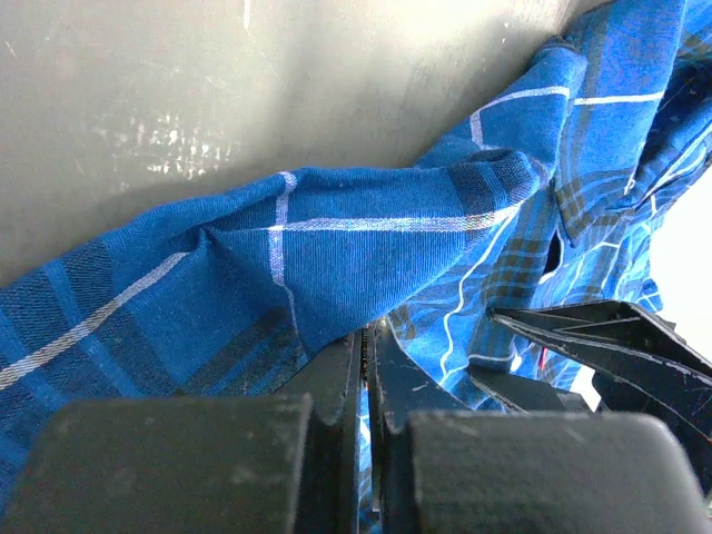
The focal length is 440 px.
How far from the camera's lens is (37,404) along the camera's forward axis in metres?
0.083

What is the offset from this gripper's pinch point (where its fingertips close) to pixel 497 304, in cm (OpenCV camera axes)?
(8.0, 0.3, 10.9)

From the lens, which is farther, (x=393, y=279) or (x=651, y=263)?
(x=651, y=263)

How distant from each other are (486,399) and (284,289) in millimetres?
217

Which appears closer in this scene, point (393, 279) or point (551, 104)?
point (393, 279)

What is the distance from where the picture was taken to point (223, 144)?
0.328 feet

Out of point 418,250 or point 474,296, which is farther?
point 474,296

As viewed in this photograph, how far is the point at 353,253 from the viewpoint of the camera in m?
0.104

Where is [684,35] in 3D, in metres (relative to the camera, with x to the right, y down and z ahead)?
(0.183, -0.132, 0.244)

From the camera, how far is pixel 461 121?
16.8 centimetres

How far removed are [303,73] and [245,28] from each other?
19 mm

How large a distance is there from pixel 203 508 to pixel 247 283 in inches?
3.23

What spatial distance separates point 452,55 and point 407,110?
2.7 cm

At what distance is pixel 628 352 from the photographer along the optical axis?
209mm

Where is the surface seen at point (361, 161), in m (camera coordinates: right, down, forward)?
(0.000, -0.033, 0.136)

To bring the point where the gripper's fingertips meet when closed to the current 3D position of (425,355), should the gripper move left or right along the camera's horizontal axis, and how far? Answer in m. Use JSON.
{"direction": "right", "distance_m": 0.030}

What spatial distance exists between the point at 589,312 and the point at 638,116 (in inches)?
4.43

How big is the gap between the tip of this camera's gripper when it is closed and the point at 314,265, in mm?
52

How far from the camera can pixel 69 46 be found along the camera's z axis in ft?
0.238

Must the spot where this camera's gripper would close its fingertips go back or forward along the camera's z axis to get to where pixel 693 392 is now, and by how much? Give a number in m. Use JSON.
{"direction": "forward", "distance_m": 0.034}

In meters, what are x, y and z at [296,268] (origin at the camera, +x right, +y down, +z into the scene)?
(-0.015, 0.000, 0.103)

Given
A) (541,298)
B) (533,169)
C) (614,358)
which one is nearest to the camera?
(533,169)

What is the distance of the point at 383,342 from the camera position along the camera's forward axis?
0.371 feet

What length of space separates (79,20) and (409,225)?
0.075 m

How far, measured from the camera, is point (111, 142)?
3.25 inches

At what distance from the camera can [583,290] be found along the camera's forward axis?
1.312 feet

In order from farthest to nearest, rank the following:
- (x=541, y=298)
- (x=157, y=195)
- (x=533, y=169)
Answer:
(x=541, y=298)
(x=533, y=169)
(x=157, y=195)
